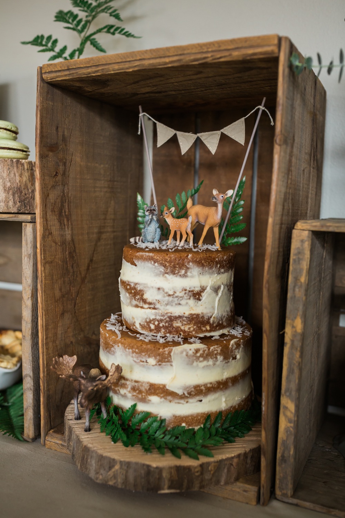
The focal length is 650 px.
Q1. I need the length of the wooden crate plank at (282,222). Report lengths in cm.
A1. Probably 53.5 cm.

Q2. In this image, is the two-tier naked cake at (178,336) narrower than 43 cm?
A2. yes

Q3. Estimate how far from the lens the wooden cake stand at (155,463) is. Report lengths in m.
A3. Roughly 0.749 m from the viewpoint.

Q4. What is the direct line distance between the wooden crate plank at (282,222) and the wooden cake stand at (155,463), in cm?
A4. Looks like 31.3 cm.

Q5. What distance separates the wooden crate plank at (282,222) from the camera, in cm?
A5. 74.7 cm from the camera.

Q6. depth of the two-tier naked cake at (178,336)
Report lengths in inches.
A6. Somewhere near 32.0 in.

